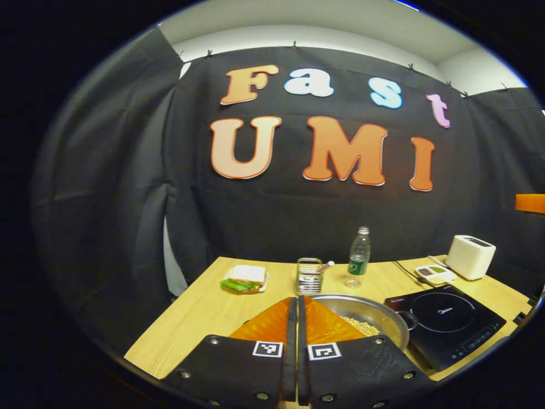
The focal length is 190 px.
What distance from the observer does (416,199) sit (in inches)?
26.38

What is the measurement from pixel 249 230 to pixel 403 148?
0.852 metres

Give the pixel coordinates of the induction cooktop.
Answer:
(448, 324)

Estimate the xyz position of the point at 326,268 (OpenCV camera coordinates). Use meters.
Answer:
(0.141, 0.195, 0.443)

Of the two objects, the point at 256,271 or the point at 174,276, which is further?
the point at 174,276

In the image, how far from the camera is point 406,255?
721 mm

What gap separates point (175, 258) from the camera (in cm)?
78.5

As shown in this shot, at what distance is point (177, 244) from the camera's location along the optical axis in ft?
2.618

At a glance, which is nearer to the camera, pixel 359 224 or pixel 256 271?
pixel 256 271

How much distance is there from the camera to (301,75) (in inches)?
26.03

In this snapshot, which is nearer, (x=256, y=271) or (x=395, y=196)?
(x=256, y=271)

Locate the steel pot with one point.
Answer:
(372,319)

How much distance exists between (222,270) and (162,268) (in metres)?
0.362

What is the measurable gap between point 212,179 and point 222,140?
20.9cm

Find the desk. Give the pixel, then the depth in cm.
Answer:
[201,310], 37.5 cm

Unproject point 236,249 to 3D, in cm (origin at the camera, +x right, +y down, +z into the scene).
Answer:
(-18.3, 25.1, 86.3)

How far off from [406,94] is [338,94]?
387mm

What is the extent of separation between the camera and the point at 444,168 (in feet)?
2.000

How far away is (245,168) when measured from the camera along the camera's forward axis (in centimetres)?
77.9

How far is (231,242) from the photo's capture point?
0.859m
